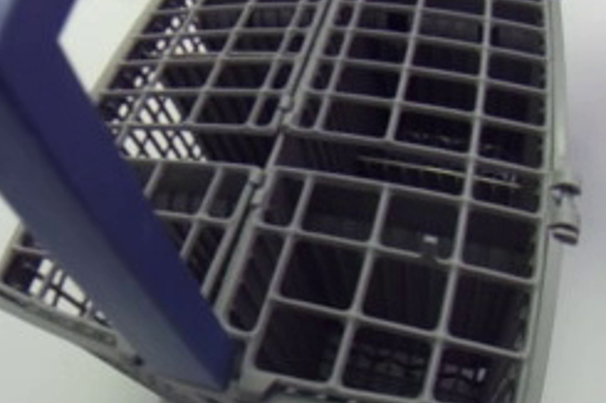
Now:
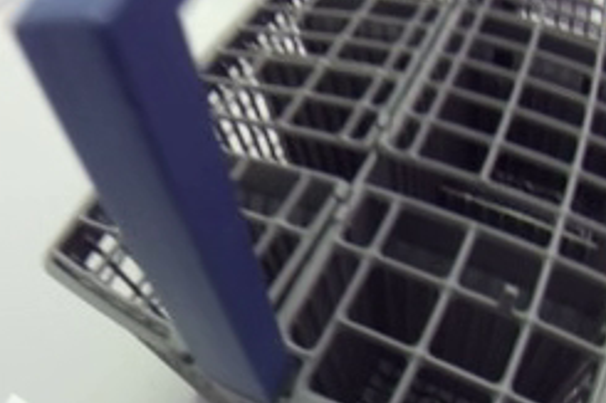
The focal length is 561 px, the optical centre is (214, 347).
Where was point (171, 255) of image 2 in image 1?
moved
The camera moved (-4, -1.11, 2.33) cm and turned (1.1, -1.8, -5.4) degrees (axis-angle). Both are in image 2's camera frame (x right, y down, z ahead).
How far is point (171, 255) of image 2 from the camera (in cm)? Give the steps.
In image 1: it moved, so can't triangulate
Depth by eye ≈ 7.8 cm
